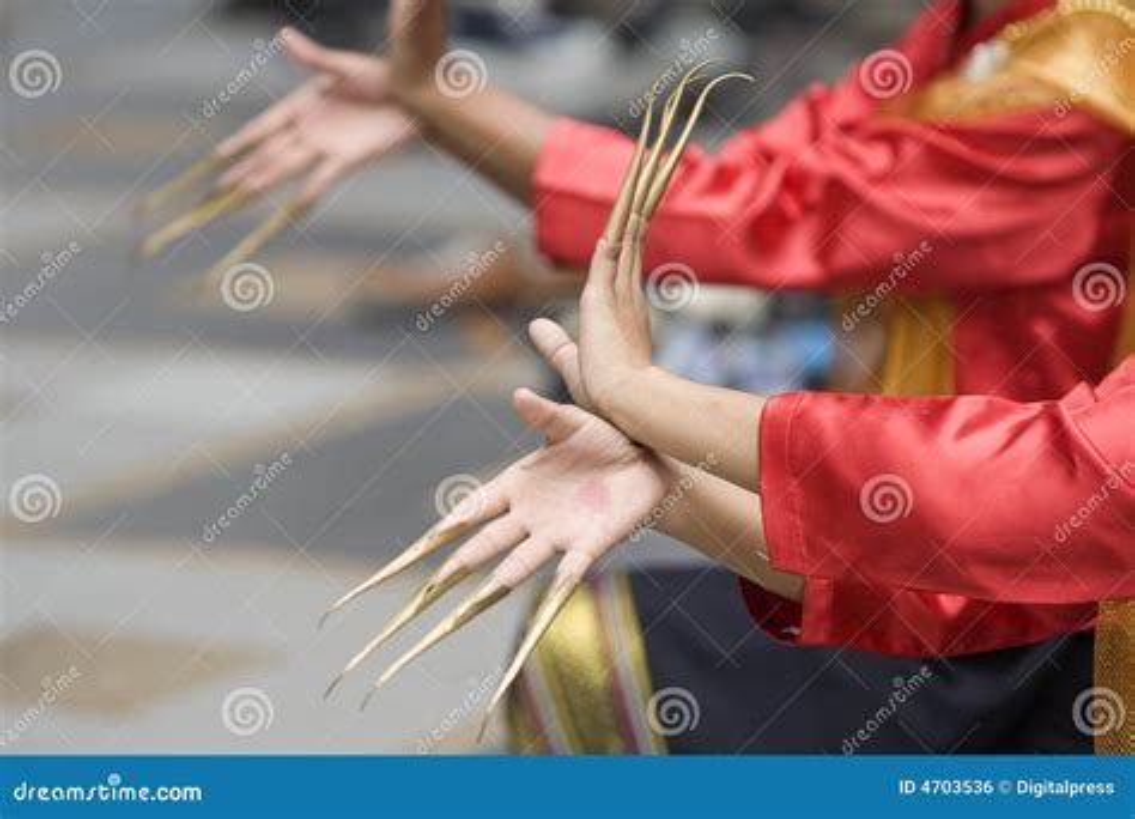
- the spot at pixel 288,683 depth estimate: 3.22 m.
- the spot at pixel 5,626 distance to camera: 3.32 m.
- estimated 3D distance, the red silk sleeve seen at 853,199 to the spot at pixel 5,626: 1.08 m.
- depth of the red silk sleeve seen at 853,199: 2.60 m.
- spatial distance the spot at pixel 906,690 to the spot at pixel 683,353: 1.04 m.
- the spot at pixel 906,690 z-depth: 2.52 m.
